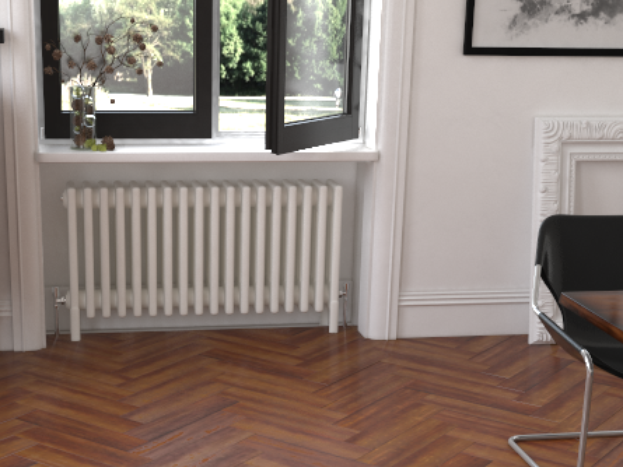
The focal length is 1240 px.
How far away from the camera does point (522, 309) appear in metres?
6.13

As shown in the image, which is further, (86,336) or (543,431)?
(86,336)

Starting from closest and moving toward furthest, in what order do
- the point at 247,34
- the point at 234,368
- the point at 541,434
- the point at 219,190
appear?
the point at 541,434, the point at 234,368, the point at 219,190, the point at 247,34

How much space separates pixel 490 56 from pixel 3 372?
2.62 meters

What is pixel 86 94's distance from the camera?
5.54 m

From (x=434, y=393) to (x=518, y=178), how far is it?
1296 mm

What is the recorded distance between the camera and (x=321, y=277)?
6.00 metres

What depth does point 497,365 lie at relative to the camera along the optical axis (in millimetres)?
5629

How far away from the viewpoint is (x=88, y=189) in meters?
5.69

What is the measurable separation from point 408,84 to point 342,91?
324 mm

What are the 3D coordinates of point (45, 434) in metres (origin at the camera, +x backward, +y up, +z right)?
(-4.59, -0.75, -1.00)

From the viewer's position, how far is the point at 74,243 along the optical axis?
18.8 feet

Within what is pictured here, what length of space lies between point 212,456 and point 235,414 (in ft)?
1.52

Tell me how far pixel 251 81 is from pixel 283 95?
3.66 meters

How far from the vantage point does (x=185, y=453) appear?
175 inches

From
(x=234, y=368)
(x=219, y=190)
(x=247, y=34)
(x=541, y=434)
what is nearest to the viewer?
(x=541, y=434)

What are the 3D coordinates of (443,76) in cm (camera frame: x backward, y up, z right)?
(-581, 71, 60)

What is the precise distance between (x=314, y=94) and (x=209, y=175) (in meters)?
0.73

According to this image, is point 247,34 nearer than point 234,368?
No

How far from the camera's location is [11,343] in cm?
562

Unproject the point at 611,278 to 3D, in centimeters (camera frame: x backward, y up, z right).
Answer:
(-453, -17, 108)

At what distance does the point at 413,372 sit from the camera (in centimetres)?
549
